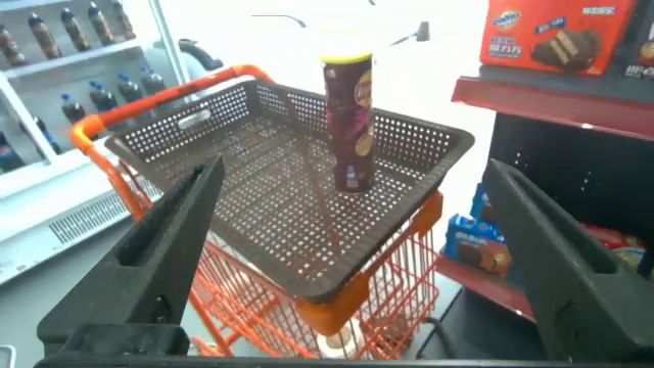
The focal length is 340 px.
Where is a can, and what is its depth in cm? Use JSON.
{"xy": [345, 71], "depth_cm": 41.3}
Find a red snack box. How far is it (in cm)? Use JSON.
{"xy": [546, 35], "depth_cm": 49.9}
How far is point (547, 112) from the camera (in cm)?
48.1
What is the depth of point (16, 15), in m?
1.33
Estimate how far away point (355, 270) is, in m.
0.36
